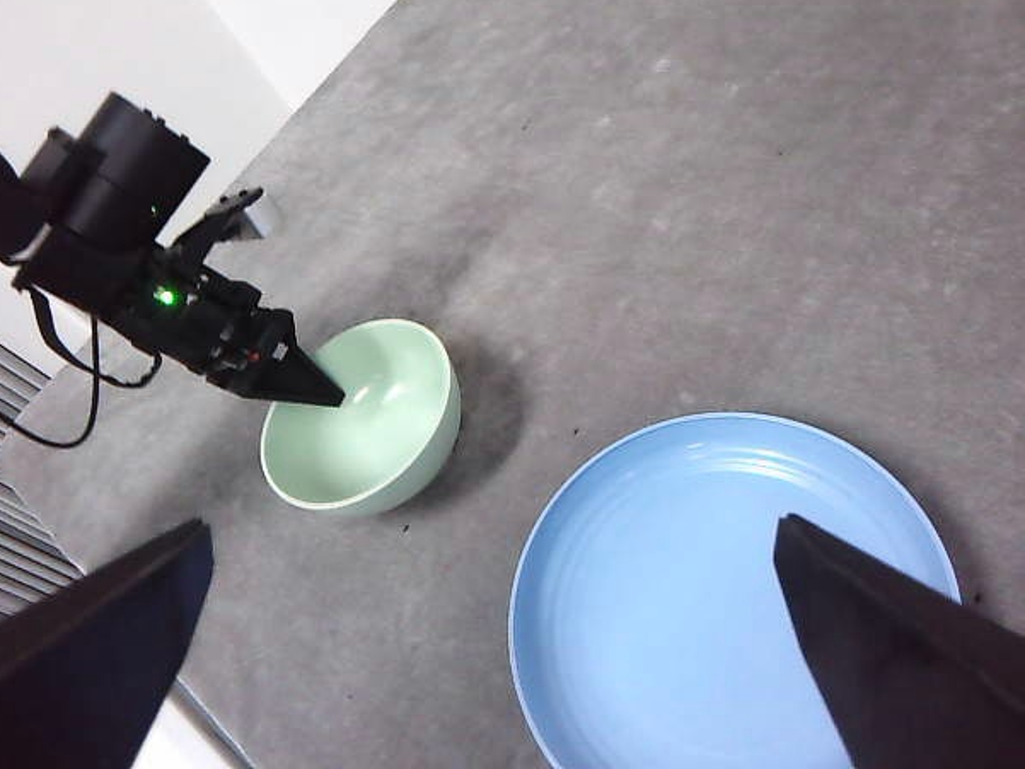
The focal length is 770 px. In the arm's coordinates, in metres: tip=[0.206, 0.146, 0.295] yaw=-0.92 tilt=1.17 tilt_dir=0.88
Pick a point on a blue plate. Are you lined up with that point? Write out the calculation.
Blue plate: at (655, 657)
Where the gripper would land, going straight down: below the image
Error right in the image ≈ -0.046 m
Error up in the image ≈ 0.082 m
Image right, in the arm's axes = (cos(yaw), sin(yaw)) = (cos(-0.92), sin(-0.92)) = (0.606, -0.796)
Image up, in the arm's axes = (-sin(yaw), cos(yaw)) = (0.796, 0.606)
Move = error right × image right + error up × image up = -0.046 × (0.606, -0.796) + 0.082 × (0.796, 0.606) = (0.037, 0.086) m
Goal = tip + move = (0.206, 0.146) + (0.037, 0.086) = (0.243, 0.232) m
Distance to move = √(0.037² + 0.086²) = 0.094 m
Lined up (within 0.02 m)? 0.094 ≥ 0.02, so no
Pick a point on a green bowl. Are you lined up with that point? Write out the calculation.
Green bowl: at (355, 457)
Where the gripper would land, going straight down: below the image
Error right in the image ≈ -0.224 m
Error up in the image ≈ 0.234 m
Image right, in the arm's axes = (cos(yaw), sin(yaw)) = (cos(-0.92), sin(-0.92)) = (0.606, -0.796)
Image up, in the arm's axes = (-sin(yaw), cos(yaw)) = (0.796, 0.606)
Move = error right × image right + error up × image up = -0.224 × (0.606, -0.796) + 0.234 × (0.796, 0.606) = (0.051, 0.320) m
Goal = tip + move = (0.206, 0.146) + (0.051, 0.320) = (0.257, 0.466) m
Distance to move = √(0.051² + 0.320²) = 0.324 m
Lined up (within 0.02 m)? 0.324 ≥ 0.02, so no
